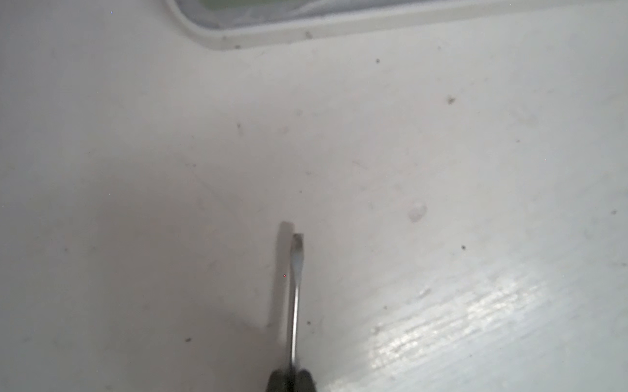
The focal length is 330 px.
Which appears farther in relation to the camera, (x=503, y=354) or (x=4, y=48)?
(x=503, y=354)

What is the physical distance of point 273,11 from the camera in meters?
0.069

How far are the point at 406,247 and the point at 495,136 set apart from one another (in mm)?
37

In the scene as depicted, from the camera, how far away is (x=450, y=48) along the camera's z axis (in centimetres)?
9.0

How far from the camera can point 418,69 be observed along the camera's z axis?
0.293ft

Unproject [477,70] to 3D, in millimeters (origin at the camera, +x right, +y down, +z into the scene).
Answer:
(43, -31, 91)

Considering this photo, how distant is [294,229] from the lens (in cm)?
9.1

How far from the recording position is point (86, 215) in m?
0.084

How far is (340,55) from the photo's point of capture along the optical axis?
0.284 ft

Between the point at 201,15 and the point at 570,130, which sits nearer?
the point at 201,15

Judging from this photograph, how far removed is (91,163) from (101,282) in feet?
0.102

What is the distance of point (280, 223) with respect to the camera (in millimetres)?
90

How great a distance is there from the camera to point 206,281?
9.0cm

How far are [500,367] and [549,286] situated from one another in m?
0.027

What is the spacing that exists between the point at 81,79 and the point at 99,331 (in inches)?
2.56

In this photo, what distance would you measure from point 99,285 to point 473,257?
0.106 m

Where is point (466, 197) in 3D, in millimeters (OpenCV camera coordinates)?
(42, 0, 95)

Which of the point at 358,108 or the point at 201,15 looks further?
the point at 358,108

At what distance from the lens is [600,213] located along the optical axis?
0.328 feet

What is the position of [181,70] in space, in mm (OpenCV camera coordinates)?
(-34, -31, 83)
